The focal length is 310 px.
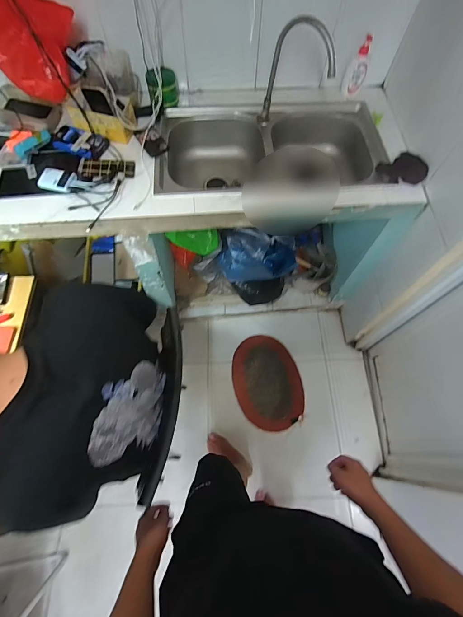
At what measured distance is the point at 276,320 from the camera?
5.278 feet

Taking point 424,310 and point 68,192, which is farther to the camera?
point 424,310

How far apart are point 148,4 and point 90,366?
3.328 feet

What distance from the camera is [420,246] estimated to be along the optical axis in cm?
96.8

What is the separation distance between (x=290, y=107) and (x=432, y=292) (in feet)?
2.644

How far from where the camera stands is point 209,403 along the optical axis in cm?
146.4

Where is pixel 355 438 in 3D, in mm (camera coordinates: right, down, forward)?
(560, 589, 1387)

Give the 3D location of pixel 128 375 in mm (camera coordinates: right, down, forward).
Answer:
(-196, 128, 585)

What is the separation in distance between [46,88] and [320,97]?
36.32 inches

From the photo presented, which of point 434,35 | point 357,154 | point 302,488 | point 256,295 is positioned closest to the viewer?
point 434,35

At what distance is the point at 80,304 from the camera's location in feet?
1.734

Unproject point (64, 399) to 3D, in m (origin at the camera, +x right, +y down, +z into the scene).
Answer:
(-0.268, 0.147, 0.491)

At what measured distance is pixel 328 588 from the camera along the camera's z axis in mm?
457

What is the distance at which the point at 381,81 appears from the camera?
1092mm

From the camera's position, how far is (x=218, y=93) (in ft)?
3.698

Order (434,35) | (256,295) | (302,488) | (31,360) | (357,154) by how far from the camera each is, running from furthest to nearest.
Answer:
(256,295) → (302,488) → (357,154) → (434,35) → (31,360)

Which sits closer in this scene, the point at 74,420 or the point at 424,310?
the point at 74,420

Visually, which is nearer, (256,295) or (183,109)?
(183,109)

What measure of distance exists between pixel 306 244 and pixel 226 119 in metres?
0.680

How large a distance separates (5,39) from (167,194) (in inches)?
22.18

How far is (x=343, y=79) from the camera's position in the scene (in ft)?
3.507

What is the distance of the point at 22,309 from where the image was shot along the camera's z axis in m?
0.872

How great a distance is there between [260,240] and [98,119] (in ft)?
2.337
